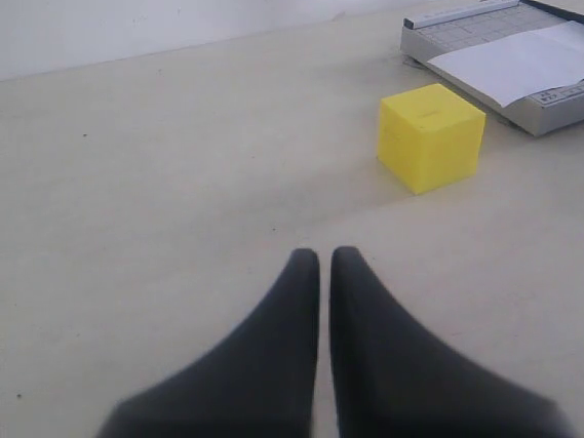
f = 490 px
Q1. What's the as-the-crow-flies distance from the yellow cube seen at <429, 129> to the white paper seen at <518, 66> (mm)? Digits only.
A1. 191

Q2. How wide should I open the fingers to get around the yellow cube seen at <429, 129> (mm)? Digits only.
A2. 90

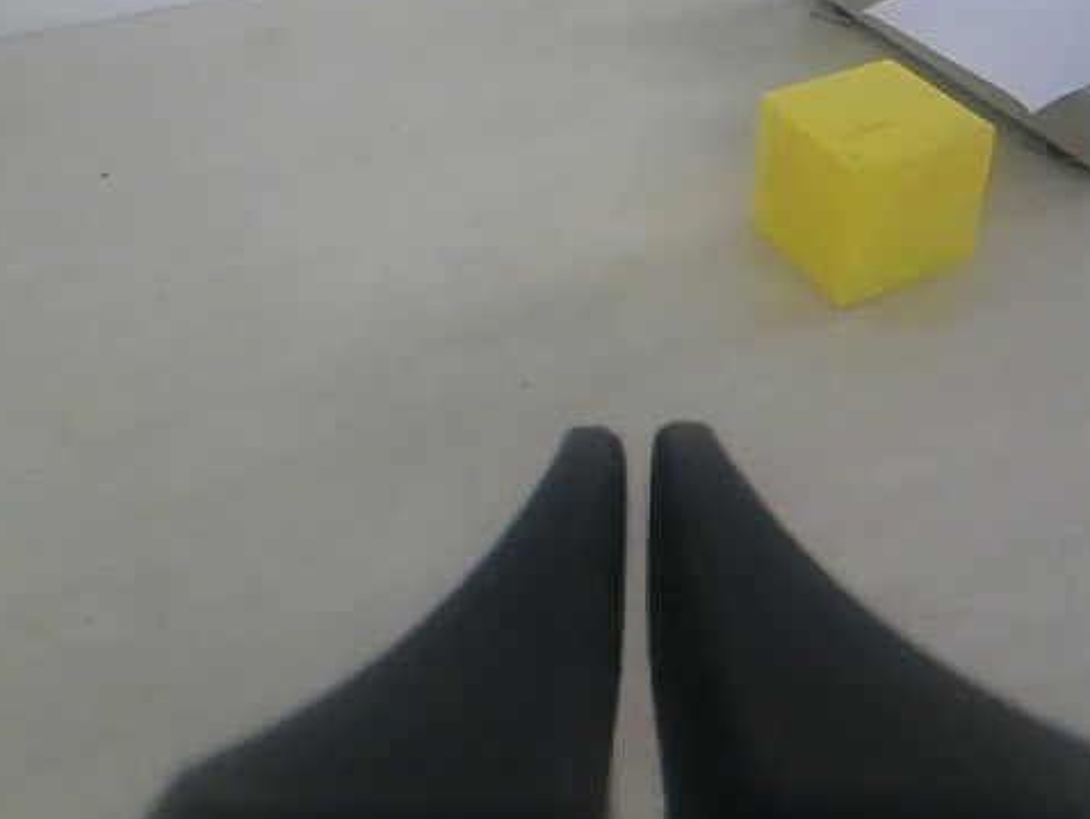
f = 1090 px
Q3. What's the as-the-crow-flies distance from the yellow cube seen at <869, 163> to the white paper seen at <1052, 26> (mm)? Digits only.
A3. 184

